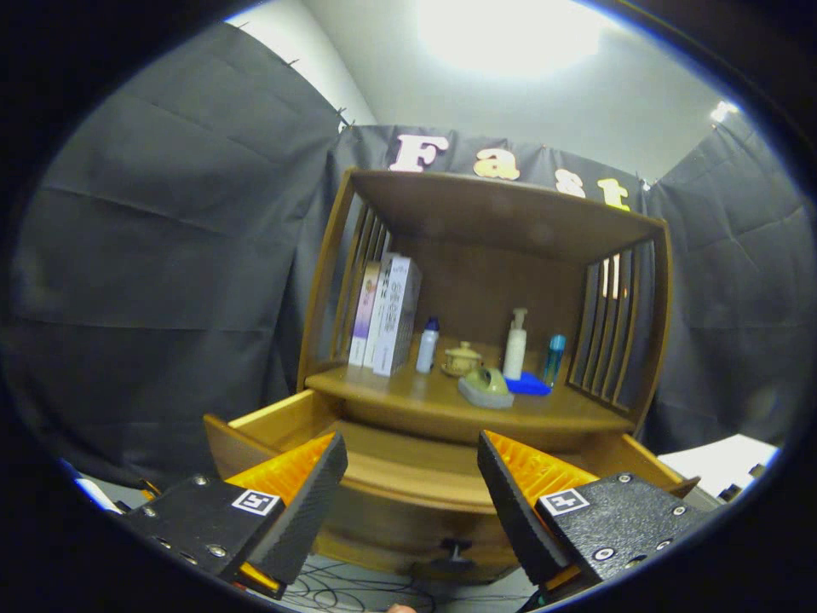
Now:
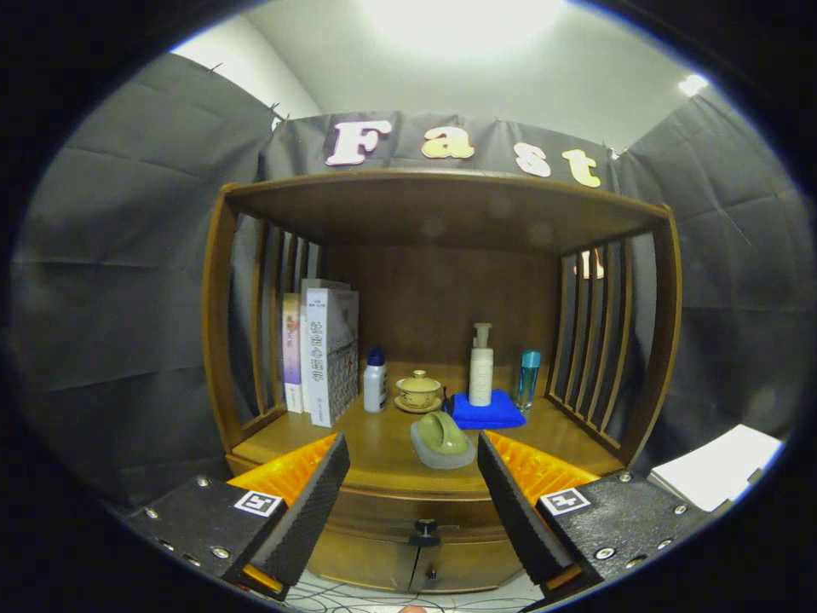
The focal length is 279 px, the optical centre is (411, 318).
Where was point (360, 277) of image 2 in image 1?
[422, 261]
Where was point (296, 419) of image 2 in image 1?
[354, 370]
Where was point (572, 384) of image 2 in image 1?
[589, 370]
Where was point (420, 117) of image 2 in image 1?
[473, 138]
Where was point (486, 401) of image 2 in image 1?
[517, 375]
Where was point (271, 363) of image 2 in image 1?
[349, 316]
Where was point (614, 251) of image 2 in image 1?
[627, 259]
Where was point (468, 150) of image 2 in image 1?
[515, 172]
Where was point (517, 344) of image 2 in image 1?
[546, 332]
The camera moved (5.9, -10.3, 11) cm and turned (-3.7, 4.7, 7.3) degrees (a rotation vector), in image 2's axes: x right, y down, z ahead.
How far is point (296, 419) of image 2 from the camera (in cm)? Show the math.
In image 1: (354, 370)
Lens distortion: too large to triangulate
Estimated depth ~ 41.8 cm
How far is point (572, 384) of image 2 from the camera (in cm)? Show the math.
In image 1: (589, 370)
Lens distortion: too large to triangulate
Estimated depth ~ 45.7 cm
